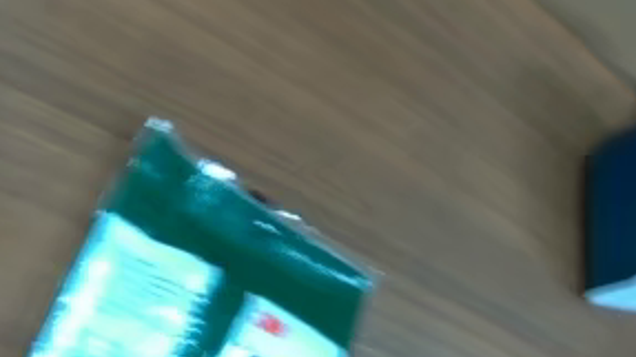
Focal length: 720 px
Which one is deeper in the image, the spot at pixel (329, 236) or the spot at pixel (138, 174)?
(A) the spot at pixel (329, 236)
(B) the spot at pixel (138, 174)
(A)
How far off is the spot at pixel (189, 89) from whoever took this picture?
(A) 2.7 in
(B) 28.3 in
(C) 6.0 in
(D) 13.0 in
(D)
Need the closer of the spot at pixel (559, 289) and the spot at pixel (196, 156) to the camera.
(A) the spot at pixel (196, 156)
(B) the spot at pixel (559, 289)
(A)
